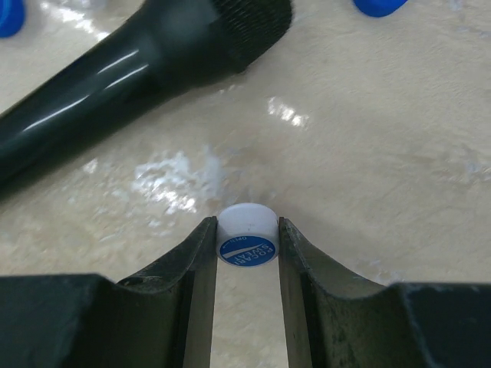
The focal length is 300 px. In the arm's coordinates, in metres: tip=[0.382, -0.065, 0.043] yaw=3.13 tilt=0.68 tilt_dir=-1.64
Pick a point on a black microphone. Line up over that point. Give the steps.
Black microphone: at (178, 45)
Where the gripper would land: (248, 224)
Offset right in the image ~ -0.028 m
Offset up in the image ~ 0.079 m
Image right, in the arm's axes = (cos(yaw), sin(yaw)) = (cos(3.13), sin(3.13)) = (-1.000, 0.012)
Image up, in the arm's axes = (-sin(yaw), cos(yaw)) = (-0.012, -1.000)
Move = offset right * image right + offset up * image up = -0.028 * (-1.000, 0.012) + 0.079 * (-0.012, -1.000) = (0.027, -0.079) m
Target = tip + move = (0.382, -0.065) + (0.027, -0.079) = (0.409, -0.144) m
Length of the move = sqrt(0.027**2 + (-0.079)**2) = 0.083 m
Lined up before the move (within 0.02 m)? 0.083 >= 0.02, so no
